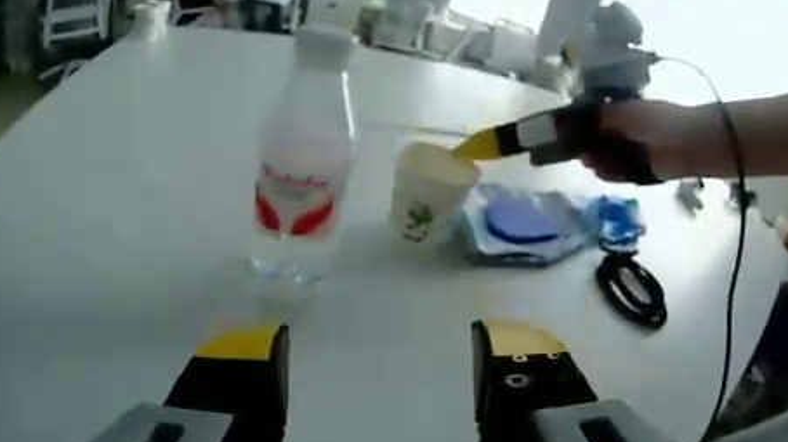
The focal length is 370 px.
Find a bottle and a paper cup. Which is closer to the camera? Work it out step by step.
Bottle: at (306, 155), depth ≈ 18.4 cm
Paper cup: at (433, 181), depth ≈ 27.6 cm
Compare the depths: 18.4 < 27.6
Closer to the camera: bottle
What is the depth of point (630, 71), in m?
0.228
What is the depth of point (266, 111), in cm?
50.5
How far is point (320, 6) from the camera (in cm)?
291.9
